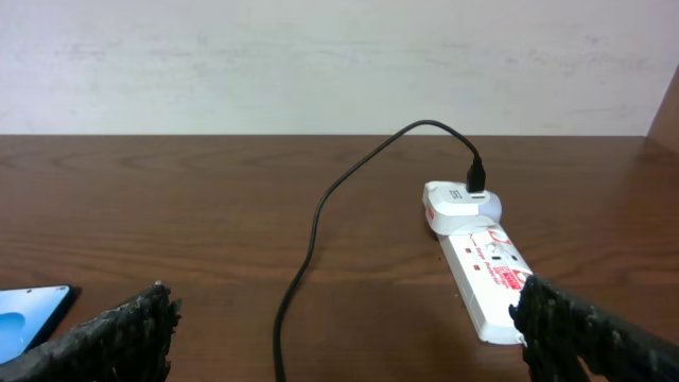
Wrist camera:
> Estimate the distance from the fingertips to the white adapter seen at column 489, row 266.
Around 24.9 cm, I'd say.
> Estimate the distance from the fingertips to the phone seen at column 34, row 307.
Around 31.6 cm, I'd say.
